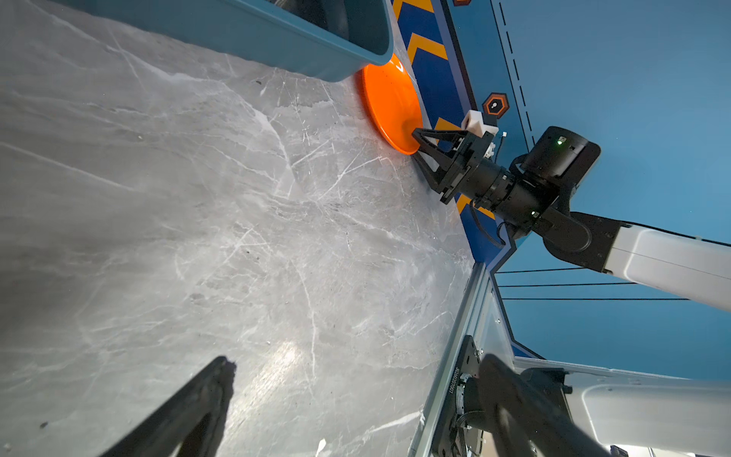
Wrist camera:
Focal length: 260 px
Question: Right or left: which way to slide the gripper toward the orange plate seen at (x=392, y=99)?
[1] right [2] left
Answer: 1

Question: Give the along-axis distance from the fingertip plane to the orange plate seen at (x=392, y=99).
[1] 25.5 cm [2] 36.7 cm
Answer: 2

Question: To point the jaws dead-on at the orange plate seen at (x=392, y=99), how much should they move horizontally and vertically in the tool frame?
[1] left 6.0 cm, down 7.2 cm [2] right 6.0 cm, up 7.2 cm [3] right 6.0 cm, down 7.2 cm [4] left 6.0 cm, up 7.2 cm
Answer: 2

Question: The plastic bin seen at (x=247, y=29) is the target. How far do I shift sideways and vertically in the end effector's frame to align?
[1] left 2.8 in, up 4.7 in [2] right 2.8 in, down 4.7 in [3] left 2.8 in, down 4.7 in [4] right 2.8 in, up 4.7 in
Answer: 1

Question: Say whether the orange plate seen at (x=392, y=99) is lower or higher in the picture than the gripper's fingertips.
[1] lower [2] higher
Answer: 2

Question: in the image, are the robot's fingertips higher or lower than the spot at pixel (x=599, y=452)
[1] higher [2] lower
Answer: 1

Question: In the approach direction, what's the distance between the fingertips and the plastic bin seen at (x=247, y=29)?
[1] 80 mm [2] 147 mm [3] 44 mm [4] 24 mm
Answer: 2

